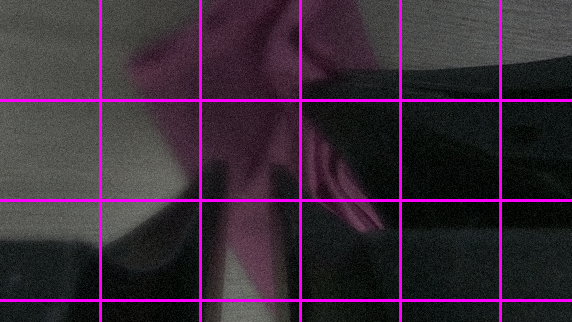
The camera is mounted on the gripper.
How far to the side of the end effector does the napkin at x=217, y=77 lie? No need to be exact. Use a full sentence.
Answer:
Laterally, the napkin at x=217, y=77 lies away from the gripper tips by 11 millimetres left.
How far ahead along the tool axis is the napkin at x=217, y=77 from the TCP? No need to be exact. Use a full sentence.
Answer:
The approach-axis offset between the TCP and the napkin at x=217, y=77 is 34 millimetres.
